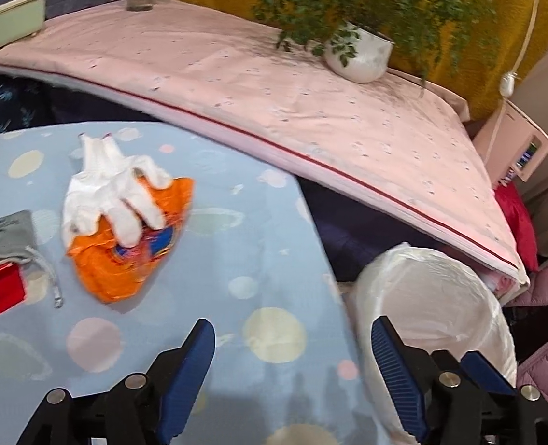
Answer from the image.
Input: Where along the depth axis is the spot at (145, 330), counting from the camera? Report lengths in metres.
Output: Close to 0.209 metres.
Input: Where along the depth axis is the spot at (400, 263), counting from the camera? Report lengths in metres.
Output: Close to 0.330 metres.
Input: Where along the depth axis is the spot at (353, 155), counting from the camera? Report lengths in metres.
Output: Close to 0.397 metres.
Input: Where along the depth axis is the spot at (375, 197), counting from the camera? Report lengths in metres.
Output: Close to 0.377 metres.
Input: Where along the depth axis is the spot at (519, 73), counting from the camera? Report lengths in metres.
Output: Close to 0.565 metres.
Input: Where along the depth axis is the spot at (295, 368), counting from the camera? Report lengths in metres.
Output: Close to 0.221 metres.
